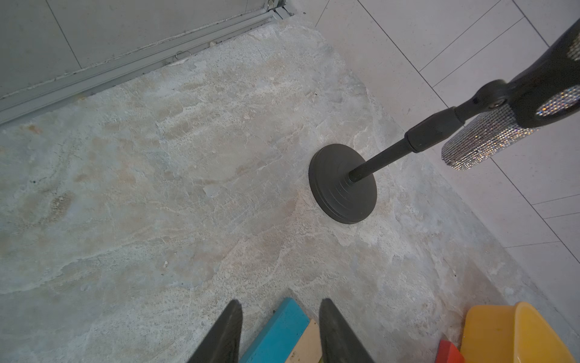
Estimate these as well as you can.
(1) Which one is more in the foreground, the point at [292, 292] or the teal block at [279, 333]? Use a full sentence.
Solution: In this photo, of the point at [292, 292] and the teal block at [279, 333], the one closer to the camera is the teal block at [279, 333].
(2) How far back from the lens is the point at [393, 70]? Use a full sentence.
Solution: The point at [393, 70] appears at a camera distance of 38.1 centimetres.
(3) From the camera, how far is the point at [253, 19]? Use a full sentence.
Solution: The estimated depth of the point at [253, 19] from the camera is 35.6 centimetres.
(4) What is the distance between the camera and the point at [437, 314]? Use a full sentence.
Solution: In camera coordinates, the point at [437, 314] has a depth of 29.1 centimetres.
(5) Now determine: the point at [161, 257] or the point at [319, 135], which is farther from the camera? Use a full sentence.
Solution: Of the pair the point at [161, 257] and the point at [319, 135], the one farther out is the point at [319, 135].
